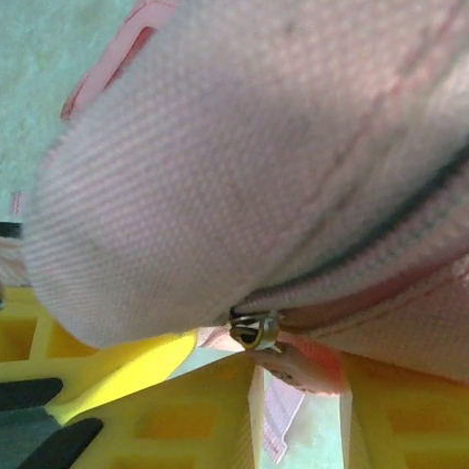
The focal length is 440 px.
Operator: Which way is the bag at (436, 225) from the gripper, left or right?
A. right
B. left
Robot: A. right
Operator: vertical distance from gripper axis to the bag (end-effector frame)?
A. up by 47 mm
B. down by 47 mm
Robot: A. up by 47 mm
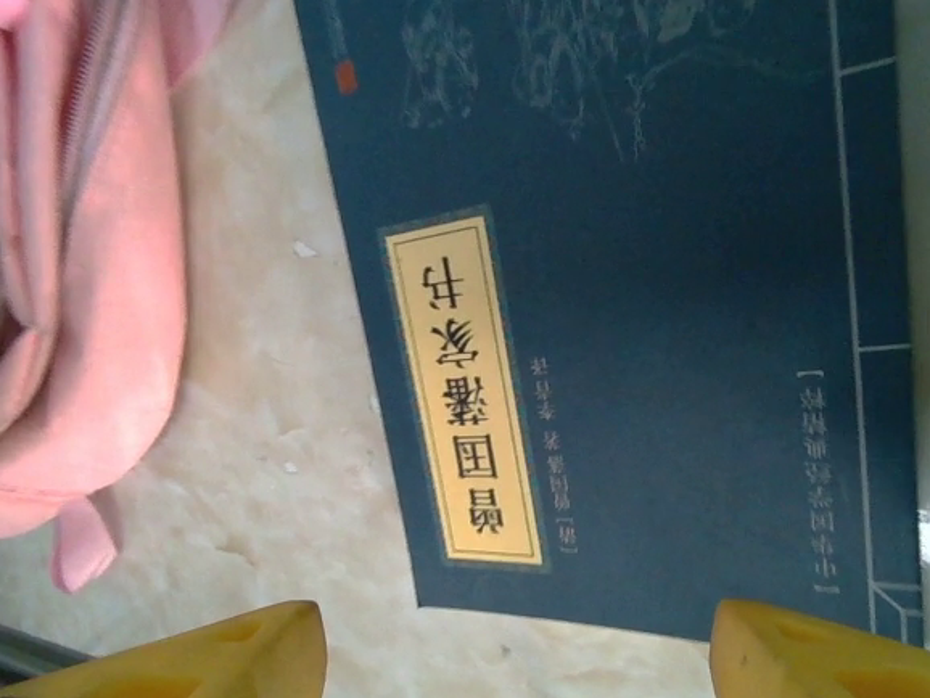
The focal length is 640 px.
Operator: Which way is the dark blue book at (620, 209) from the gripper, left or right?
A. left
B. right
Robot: B. right
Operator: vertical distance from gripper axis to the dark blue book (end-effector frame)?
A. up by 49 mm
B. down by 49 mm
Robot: A. up by 49 mm
